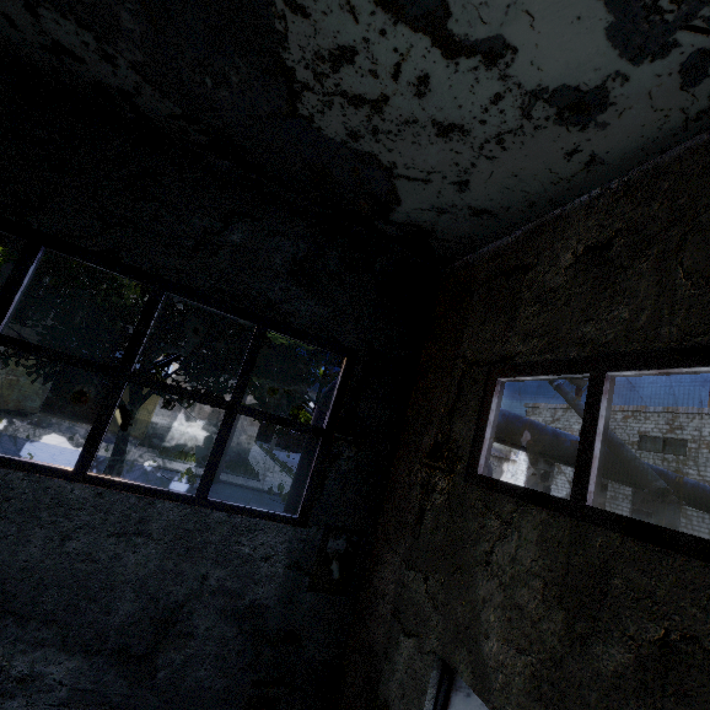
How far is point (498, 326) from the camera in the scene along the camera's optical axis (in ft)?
15.0

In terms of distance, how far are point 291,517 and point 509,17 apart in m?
5.48

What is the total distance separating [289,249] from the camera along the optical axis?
216 inches

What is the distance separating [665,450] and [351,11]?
42889mm

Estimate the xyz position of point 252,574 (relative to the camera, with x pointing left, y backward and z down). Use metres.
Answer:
(1.26, -4.95, 2.71)

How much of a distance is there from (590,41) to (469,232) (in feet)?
8.63

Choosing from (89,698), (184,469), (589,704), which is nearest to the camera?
(589,704)

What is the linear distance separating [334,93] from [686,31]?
2.68m

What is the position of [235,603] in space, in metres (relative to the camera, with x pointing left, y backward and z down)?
(1.44, -4.85, 3.01)

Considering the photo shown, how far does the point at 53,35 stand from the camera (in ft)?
13.4

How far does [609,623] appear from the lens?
97.9 inches

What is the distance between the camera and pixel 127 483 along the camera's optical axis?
461cm

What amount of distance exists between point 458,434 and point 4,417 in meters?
26.1

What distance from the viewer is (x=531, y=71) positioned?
2956 millimetres

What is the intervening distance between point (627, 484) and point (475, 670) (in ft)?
30.4

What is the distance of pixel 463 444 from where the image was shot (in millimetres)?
4428

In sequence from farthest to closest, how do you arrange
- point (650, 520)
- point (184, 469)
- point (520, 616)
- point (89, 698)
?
point (650, 520), point (184, 469), point (89, 698), point (520, 616)

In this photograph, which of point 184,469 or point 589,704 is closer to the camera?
point 589,704

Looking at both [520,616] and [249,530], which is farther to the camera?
[249,530]

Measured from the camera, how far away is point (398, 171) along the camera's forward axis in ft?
14.7

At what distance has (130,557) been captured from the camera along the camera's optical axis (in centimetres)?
452

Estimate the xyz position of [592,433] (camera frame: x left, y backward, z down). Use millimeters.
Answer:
(-1895, -3069, 617)

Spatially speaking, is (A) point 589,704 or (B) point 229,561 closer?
(A) point 589,704
